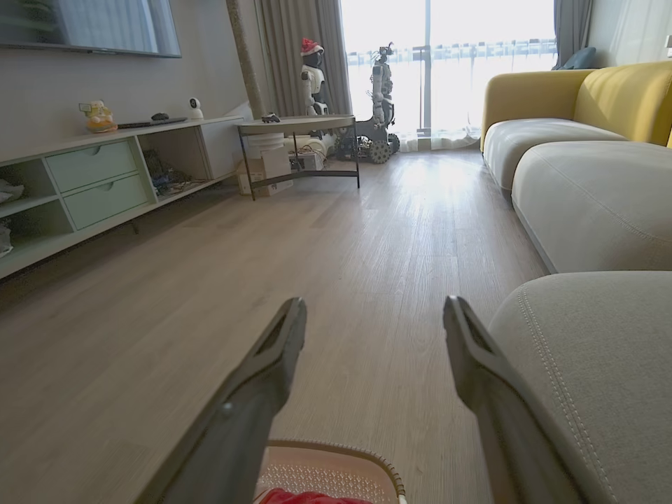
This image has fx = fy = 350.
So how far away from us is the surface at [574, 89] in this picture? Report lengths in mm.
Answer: About 2254 mm.
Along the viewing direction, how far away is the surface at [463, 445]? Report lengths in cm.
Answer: About 61.0 cm.
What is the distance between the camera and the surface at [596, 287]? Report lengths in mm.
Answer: About 406 mm.
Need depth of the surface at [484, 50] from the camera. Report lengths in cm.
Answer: About 325.9 cm.
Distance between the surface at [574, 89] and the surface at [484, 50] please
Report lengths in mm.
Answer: About 1329 mm.
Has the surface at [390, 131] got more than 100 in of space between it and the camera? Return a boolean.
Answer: True
